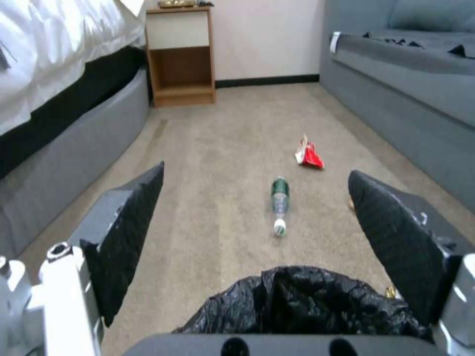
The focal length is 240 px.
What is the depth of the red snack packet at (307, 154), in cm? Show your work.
Real size ≈ 7.5 cm
Edge pixels: (297, 160), (315, 151)
Apparent size = sqrt((315 - 297)^2 + (160 - 151)^2) = 20 px
Depth = focal length * real size / apparent size = 240 * 7.5 / 20 = 90.0 cm
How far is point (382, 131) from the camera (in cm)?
111.2
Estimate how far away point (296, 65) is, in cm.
186.8
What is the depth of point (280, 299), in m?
0.206
